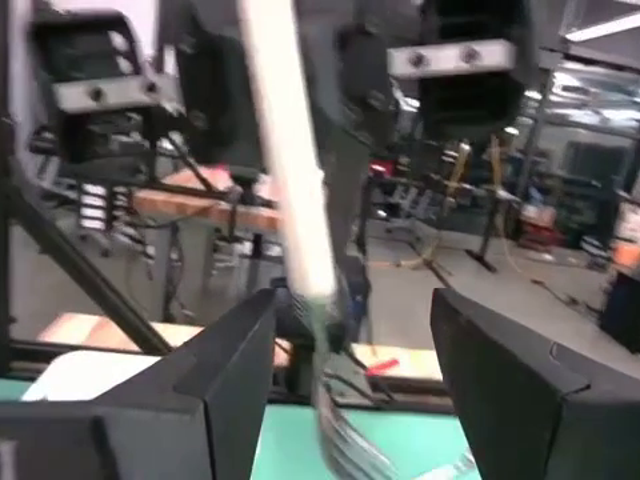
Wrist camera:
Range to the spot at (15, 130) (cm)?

Roughly 42.7 cm

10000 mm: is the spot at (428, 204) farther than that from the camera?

Nope

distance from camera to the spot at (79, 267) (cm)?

Roughly 45.9 cm

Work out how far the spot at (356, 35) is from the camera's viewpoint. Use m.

Roughly 0.143 m

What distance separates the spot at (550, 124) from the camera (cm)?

Roughly 479.1 cm

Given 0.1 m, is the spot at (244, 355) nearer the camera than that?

Yep

